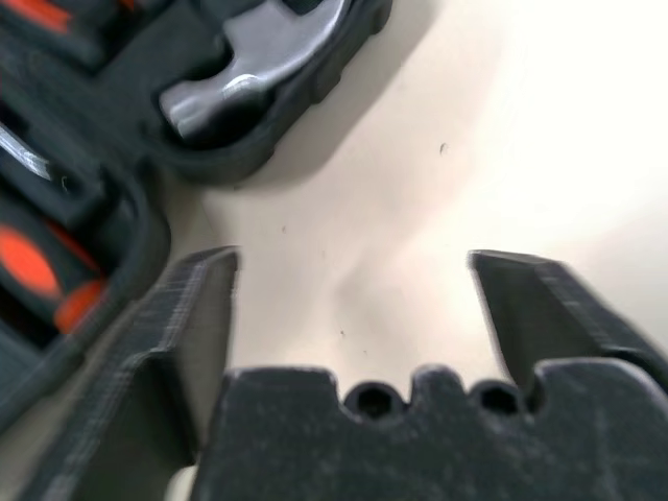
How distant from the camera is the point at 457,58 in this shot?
172 millimetres

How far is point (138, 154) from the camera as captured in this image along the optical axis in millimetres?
152

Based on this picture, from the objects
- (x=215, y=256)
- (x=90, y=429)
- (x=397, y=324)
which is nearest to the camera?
(x=90, y=429)

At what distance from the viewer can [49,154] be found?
153 millimetres

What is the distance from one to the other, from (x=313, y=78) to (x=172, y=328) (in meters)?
0.121

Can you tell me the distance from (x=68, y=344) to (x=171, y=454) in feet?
0.280

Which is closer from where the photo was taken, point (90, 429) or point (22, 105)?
point (90, 429)

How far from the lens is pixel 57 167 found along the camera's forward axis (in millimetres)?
151

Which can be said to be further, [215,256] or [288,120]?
[288,120]

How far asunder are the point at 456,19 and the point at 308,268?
0.413 feet

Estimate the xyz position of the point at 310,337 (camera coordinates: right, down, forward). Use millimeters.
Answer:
(-7, 31, 146)

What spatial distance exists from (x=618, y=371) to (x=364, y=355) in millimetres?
94

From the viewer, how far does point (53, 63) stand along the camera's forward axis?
0.545ft

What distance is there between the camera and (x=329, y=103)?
17.0cm

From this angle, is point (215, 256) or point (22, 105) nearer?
point (215, 256)

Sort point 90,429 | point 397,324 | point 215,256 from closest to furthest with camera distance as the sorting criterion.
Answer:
1. point 90,429
2. point 215,256
3. point 397,324

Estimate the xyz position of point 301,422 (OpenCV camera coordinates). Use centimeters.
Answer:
(-0.4, 2.2, 5.1)

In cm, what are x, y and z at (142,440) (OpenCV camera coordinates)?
(-2.8, 2.9, 6.1)

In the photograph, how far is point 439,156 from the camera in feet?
0.531

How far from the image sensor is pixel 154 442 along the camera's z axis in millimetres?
63

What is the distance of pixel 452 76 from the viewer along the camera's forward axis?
0.170 metres

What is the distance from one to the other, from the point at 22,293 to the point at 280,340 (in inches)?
3.57

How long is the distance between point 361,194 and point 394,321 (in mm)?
50
